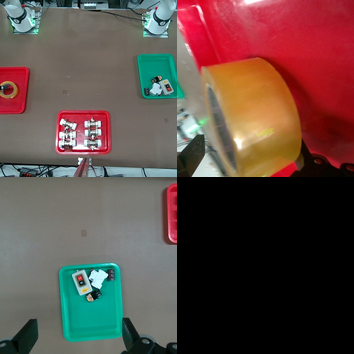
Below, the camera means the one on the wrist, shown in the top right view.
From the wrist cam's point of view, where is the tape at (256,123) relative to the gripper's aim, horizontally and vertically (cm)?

right by 0.7 centimeters / up by 4.3 centimeters

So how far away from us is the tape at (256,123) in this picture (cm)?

9.6 centimeters

